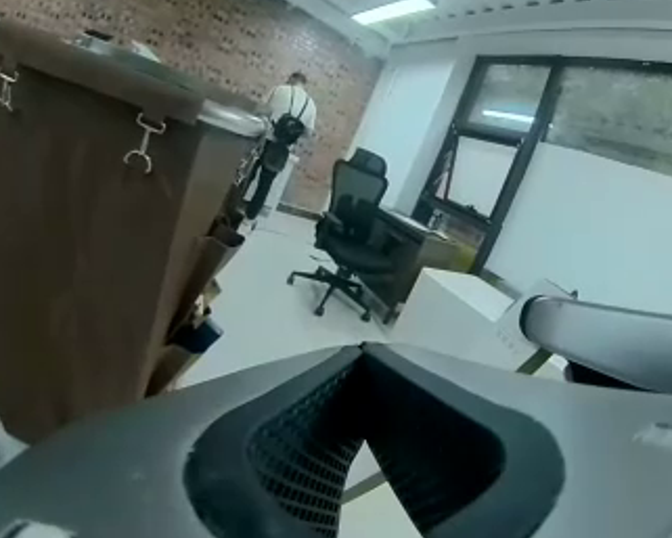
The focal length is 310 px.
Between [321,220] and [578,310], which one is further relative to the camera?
[321,220]

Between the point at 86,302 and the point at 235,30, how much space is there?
3542 millimetres

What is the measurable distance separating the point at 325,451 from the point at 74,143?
36.9cm

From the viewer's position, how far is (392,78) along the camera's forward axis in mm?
3279

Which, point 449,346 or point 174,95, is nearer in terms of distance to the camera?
point 174,95

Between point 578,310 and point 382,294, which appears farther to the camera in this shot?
point 382,294

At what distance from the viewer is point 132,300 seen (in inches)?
14.47

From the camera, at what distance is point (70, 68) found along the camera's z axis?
0.690ft

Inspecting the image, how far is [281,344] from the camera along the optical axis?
1710 mm

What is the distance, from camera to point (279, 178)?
3.202 metres

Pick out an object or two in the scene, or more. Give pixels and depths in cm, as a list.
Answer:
- cart [80,241]: 32.8 cm

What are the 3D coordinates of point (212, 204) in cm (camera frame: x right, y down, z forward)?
(-15.6, -7.6, 37.7)

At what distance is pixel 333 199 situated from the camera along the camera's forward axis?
225.7 centimetres

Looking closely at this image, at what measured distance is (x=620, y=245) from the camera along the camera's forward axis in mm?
1771

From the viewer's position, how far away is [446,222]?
2.992 m

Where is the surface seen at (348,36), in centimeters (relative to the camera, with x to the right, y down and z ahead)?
(14.0, -274.6, 307.9)

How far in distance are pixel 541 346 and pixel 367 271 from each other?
2034 millimetres

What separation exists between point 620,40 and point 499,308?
7.243 feet
